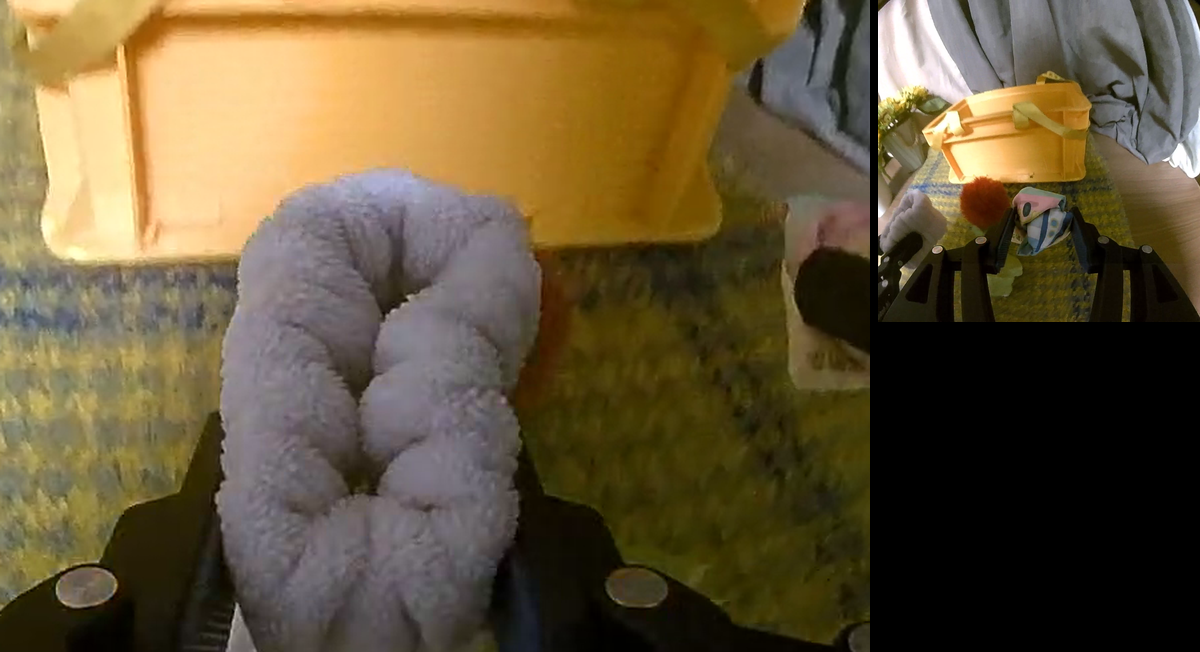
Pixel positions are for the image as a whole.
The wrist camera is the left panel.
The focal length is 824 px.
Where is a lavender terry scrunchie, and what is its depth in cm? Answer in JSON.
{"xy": [377, 428], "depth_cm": 10.2}
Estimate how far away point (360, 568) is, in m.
0.09
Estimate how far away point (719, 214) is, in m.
0.35
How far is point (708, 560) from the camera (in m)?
0.23
